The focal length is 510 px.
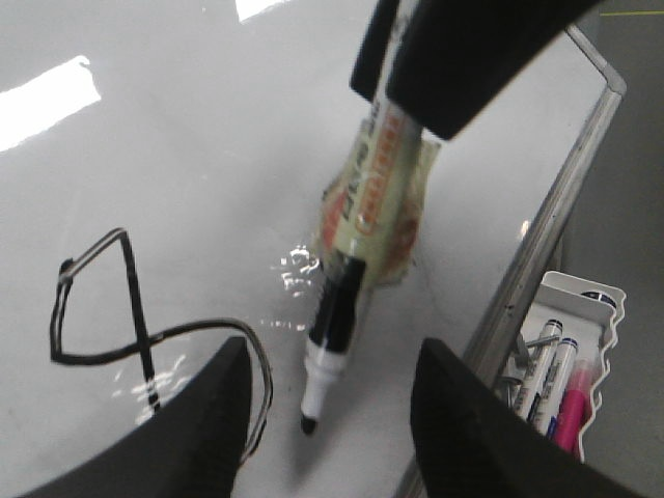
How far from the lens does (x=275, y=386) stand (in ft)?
0.629

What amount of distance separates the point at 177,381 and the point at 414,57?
0.129 metres

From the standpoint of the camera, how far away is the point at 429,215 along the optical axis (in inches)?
10.84

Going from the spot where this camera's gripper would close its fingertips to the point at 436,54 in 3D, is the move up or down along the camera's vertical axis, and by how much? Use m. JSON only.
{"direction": "up", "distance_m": 0.073}

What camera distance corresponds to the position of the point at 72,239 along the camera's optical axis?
17.5cm

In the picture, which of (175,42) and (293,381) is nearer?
(293,381)

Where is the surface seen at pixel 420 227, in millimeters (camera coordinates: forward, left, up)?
(268, -46, 0)

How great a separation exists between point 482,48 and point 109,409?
0.149 meters

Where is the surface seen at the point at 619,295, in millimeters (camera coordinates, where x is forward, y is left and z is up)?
(583, -324, -75)

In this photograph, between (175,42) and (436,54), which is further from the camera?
(175,42)

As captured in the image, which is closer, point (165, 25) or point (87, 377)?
point (87, 377)

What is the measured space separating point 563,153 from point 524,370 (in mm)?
180

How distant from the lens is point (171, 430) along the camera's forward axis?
7.5 cm

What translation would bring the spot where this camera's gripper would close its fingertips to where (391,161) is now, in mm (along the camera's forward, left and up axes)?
(18, -16, 51)

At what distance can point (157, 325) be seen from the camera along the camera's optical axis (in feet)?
0.584

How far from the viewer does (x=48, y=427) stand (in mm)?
151

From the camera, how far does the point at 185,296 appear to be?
18.7 centimetres

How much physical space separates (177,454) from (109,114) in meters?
0.165

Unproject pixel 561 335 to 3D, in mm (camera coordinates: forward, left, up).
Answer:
(457, -203, -95)

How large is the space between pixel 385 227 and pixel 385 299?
101mm

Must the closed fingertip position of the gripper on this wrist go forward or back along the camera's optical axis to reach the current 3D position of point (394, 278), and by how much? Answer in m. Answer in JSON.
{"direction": "forward", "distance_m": 0.039}

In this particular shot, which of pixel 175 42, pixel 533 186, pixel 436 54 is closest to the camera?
pixel 436 54

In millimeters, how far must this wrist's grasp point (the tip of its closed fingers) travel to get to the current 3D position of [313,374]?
37

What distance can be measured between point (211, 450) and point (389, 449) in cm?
14.1

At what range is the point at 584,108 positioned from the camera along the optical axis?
0.432 meters

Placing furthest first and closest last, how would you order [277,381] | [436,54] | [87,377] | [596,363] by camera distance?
[596,363]
[277,381]
[87,377]
[436,54]

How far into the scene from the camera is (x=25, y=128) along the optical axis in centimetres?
18.1
